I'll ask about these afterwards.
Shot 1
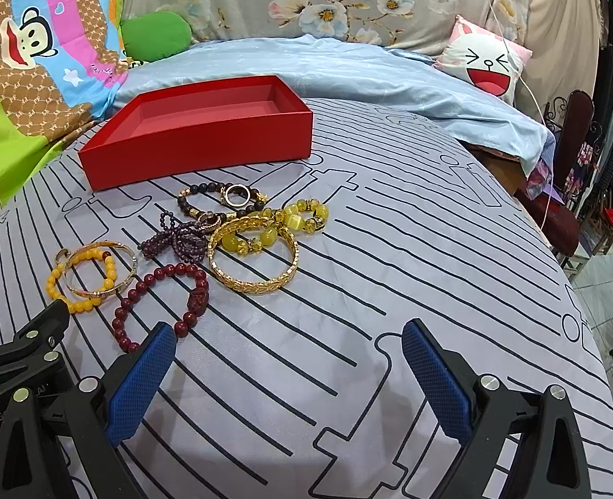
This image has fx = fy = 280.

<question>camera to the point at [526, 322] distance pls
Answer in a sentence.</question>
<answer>The camera is separated from the point at [526, 322] by 15.0 cm.</answer>
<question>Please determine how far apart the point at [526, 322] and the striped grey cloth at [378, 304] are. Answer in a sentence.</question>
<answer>The real-world distance between the point at [526, 322] and the striped grey cloth at [378, 304] is approximately 11.6 cm.</answer>
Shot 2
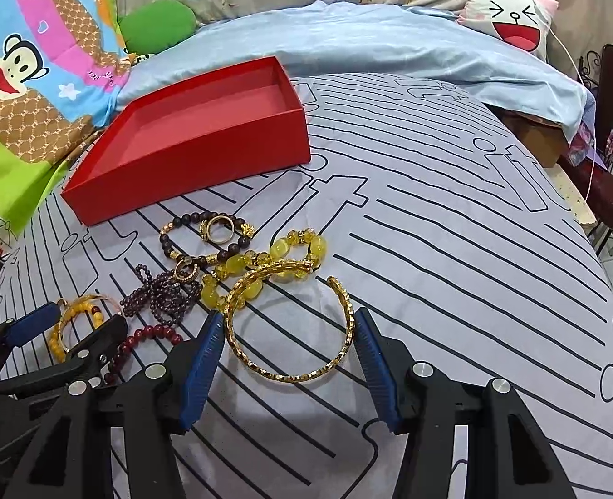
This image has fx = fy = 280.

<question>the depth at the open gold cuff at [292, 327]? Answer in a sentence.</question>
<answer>The open gold cuff at [292, 327] appears at a camera distance of 14.7 cm.</answer>
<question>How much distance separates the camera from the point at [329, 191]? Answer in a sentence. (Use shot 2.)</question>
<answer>The range from the camera to the point at [329, 191] is 20.7 cm.</answer>
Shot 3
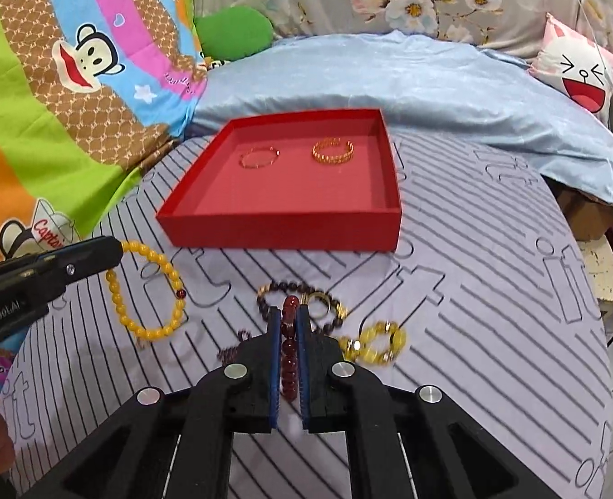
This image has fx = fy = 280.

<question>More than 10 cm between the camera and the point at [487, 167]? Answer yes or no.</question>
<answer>yes</answer>
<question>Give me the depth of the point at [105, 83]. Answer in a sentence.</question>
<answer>From where the picture was taken, the point at [105, 83] is about 40.7 cm away.</answer>
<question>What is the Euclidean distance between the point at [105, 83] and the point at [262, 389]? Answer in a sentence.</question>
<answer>The real-world distance between the point at [105, 83] and the point at [262, 389] is approximately 66.3 cm.</answer>
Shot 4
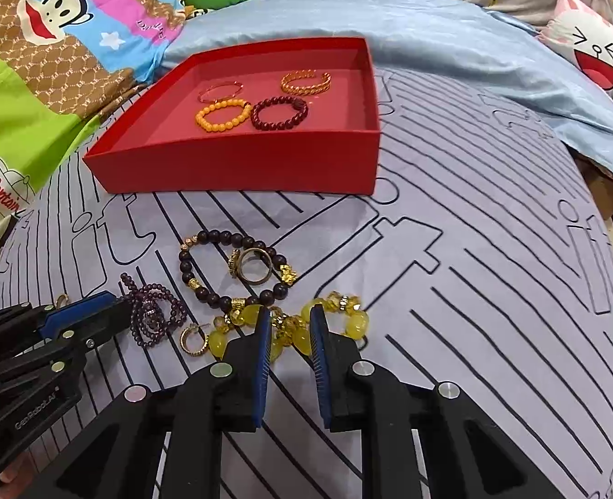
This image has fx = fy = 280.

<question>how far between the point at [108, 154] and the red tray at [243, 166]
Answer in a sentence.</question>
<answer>The actual distance between the point at [108, 154] and the red tray at [243, 166] is close to 11.5 cm.</answer>
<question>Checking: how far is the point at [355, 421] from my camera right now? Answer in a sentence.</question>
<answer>The point at [355, 421] lies at roughly 6.6 cm from the camera.</answer>
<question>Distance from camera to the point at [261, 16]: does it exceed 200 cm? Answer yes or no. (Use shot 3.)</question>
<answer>no</answer>
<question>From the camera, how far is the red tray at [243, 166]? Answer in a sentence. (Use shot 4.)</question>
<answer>The red tray at [243, 166] has a depth from the camera of 17.4 cm.</answer>
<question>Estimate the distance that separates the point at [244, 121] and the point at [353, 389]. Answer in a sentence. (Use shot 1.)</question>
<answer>The straight-line distance between the point at [244, 121] and the point at [353, 389] is 22.7 cm.</answer>
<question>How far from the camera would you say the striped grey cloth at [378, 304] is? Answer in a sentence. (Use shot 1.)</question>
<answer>The striped grey cloth at [378, 304] sits 16.1 cm from the camera.</answer>
